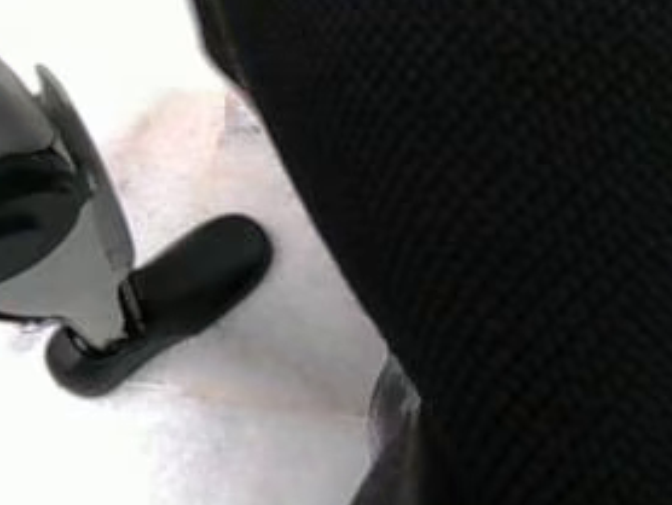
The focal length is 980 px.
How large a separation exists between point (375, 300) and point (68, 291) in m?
0.507

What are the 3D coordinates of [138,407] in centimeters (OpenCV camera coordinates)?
(-14.7, 11.8, 77.8)

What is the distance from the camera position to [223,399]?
2.508ft

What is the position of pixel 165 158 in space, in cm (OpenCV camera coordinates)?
(-13.5, -7.7, 82.9)

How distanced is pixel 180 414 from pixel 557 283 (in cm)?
73.4

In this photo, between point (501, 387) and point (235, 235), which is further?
point (235, 235)

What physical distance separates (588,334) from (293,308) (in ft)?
2.367

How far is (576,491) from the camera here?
0.184 feet

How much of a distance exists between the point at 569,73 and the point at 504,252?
0.037 feet

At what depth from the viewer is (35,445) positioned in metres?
0.795

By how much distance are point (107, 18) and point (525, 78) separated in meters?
0.864

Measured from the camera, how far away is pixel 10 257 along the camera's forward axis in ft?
1.537

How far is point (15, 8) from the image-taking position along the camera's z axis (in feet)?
2.932

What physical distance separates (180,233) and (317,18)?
75.5 cm

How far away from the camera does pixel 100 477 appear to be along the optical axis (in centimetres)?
77.3

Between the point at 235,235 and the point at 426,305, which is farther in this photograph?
the point at 235,235

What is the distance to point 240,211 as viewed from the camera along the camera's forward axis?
0.805 metres

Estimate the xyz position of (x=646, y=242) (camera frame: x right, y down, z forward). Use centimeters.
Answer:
(1.9, -0.1, 5.6)

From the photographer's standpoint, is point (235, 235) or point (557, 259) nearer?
point (557, 259)

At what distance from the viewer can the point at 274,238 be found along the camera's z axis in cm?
79.4

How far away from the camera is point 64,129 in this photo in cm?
45.8
